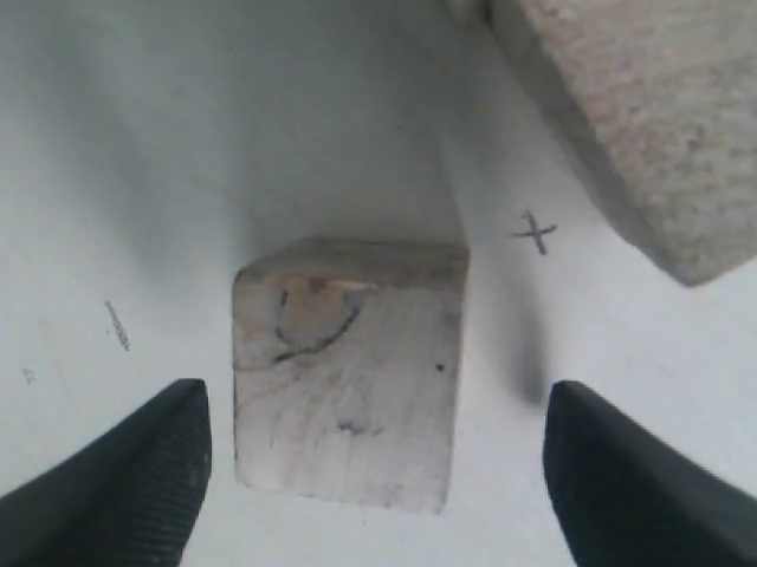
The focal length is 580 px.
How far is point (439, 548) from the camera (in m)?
0.145
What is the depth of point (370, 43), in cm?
12.4
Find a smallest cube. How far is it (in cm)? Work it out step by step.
Position in the image: (347, 379)
Edges: (233, 361), (456, 380)
Size in pixels = sqrt((456 - 233)**2 + (380 - 361)**2) = 224 px
Real size ~ 3.9 cm
Depth = focal length * real size / size in pixels = 580 * 3.9 / 224 = 10.1 cm
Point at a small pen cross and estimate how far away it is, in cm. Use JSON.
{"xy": [536, 233], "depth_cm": 12.5}
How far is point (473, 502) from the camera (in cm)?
14.1
